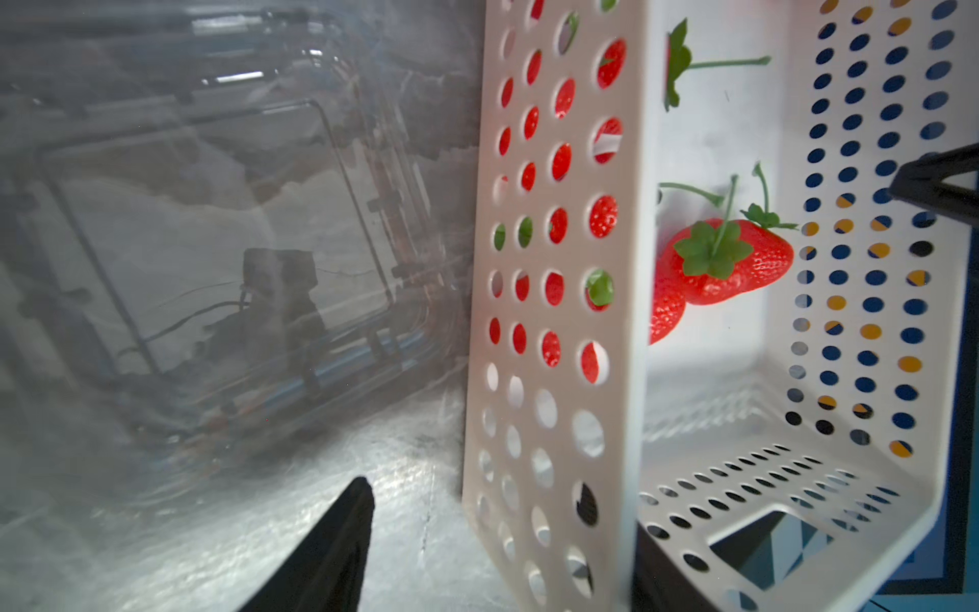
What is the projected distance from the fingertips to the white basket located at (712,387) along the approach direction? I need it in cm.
10.7 cm
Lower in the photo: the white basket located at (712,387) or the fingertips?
the fingertips
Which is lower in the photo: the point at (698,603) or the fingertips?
the point at (698,603)
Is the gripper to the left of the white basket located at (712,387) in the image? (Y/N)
Y
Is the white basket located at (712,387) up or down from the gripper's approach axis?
down
